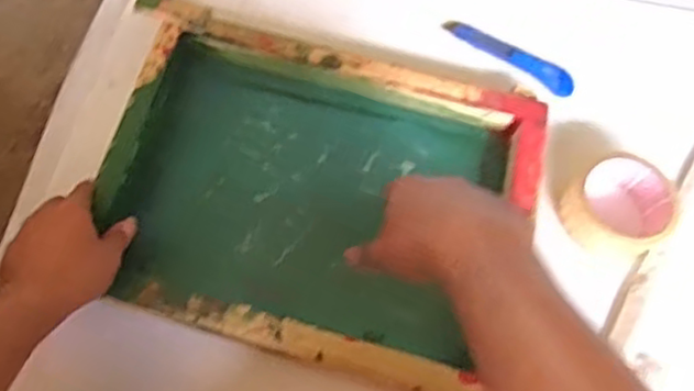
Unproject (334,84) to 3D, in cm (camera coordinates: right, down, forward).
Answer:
(-1.3, -11.2, 74.2)

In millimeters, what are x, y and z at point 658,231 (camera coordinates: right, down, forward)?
(281, 30, 741)

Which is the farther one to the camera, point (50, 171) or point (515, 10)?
point (515, 10)

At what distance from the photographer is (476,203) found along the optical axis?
465 mm

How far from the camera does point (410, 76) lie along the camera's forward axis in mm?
746

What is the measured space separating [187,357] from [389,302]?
0.627ft

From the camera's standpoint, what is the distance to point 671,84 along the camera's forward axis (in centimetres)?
81.8

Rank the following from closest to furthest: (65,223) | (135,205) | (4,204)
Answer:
(65,223) < (135,205) < (4,204)

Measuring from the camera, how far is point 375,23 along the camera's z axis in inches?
31.02

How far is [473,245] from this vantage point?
1.407 feet

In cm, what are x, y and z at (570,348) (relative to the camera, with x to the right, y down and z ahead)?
(9.9, 6.8, 36.2)

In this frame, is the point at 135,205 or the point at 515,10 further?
the point at 515,10

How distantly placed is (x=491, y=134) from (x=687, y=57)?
23.7 centimetres

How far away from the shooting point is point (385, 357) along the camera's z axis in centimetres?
63.5

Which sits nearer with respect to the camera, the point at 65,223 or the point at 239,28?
the point at 65,223

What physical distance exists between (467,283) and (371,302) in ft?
0.968

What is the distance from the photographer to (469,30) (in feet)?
2.636

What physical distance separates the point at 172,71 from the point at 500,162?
1.115 feet

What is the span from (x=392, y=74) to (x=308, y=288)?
228 millimetres

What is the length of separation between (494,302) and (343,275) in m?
0.311

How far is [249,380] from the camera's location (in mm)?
679

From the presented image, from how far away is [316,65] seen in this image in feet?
2.416

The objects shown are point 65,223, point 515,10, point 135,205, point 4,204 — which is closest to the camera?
point 65,223
